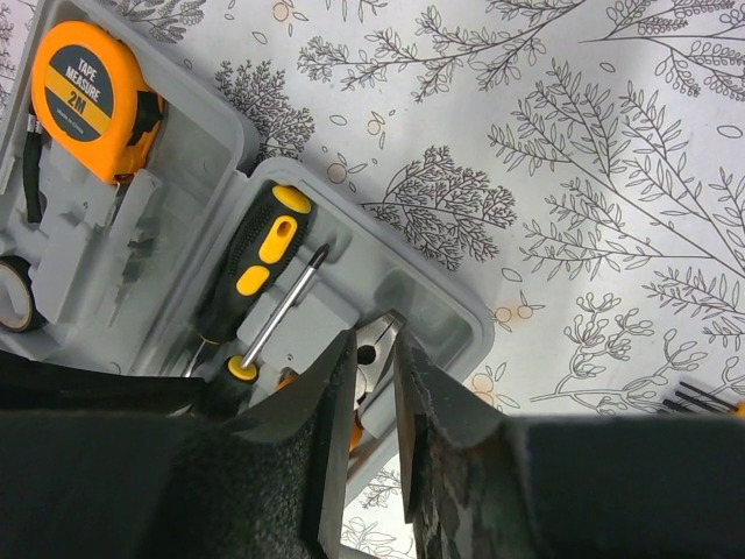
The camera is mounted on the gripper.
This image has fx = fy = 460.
camera-frame move from the tape measure at (97,107) to the leafy table cover at (550,144): 19 centimetres to the right, 3 centimetres down and 3 centimetres back
The gripper is, relative to the small black tape roll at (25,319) in this image, on the right.
the leafy table cover at (550,144) is the destination; in depth from the camera, the small black tape roll goes closer
The vertical direction in the picture that takes the tape measure to the small black tape roll is down.
